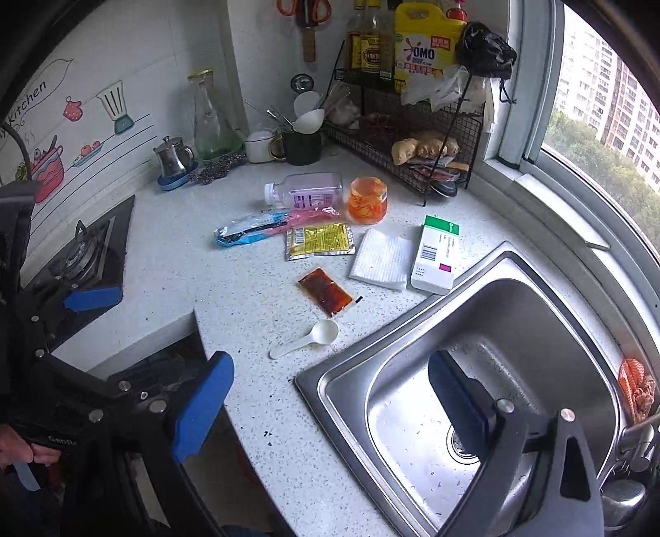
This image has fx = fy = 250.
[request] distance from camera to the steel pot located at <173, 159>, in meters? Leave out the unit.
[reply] 0.478
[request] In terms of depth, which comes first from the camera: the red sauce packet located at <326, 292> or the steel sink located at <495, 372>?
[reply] red sauce packet
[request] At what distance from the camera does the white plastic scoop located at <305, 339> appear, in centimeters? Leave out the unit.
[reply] 27.9
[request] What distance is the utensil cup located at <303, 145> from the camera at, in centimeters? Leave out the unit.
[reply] 49.2
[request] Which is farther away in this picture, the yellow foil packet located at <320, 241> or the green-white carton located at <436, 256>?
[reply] yellow foil packet
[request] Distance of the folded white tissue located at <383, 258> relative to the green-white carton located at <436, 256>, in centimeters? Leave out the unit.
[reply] 7.6
